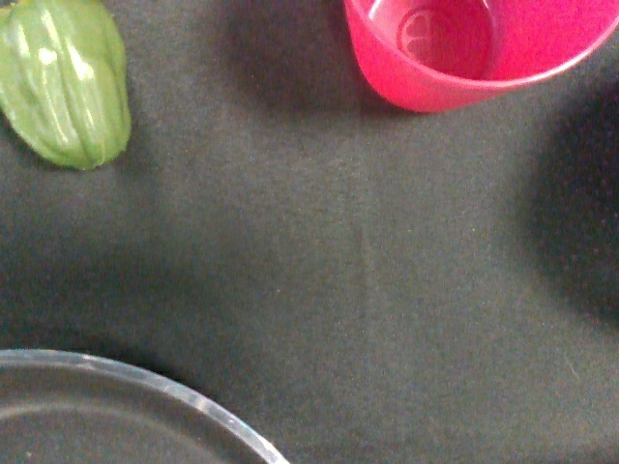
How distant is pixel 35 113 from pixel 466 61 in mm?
155

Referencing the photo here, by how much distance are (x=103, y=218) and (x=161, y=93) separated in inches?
2.12

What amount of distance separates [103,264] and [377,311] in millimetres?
108

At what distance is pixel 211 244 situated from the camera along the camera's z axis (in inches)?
9.03

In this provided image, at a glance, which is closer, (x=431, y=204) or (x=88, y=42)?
(x=88, y=42)

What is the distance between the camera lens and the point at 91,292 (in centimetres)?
23.0

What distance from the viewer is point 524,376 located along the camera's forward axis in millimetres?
229

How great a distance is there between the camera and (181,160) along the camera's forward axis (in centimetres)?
22.9

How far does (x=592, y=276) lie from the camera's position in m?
0.228

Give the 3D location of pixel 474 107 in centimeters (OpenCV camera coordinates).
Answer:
(6.3, -4.8, 22.8)

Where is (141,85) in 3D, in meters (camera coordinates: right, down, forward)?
(-0.065, -0.057, 0.229)

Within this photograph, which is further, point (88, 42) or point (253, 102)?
point (253, 102)

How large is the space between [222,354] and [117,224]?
6.5cm

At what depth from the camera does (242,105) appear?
9.00 inches

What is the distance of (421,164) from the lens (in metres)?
0.228

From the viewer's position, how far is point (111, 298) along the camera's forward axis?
230mm

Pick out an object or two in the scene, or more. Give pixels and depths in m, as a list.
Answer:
- pink-red cup (464, 49): 0.226 m
- green toy vegetable (67, 81): 0.192 m
